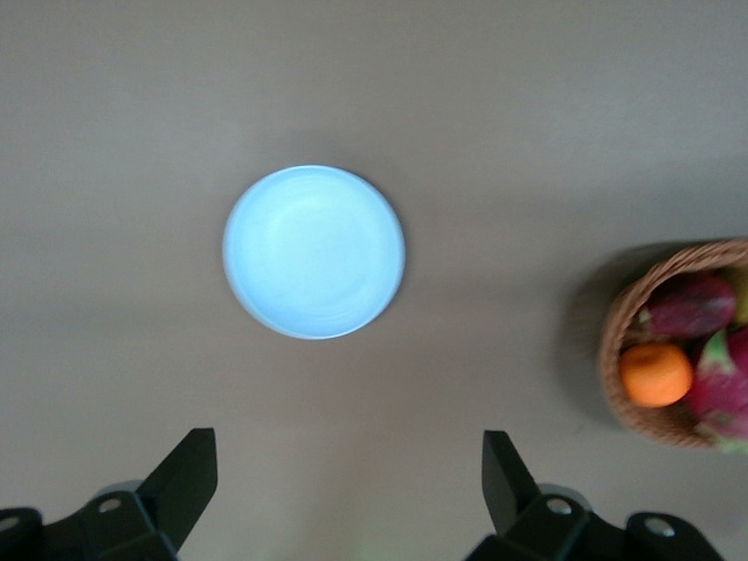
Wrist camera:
Would cropping away the right half of the photo leave the part of the brown wicker basket at (617,350) in it? no
Which image half, right or left, should the arm drop a lid in so it is on the other side from the part of the brown wicker basket at (617,350)? left
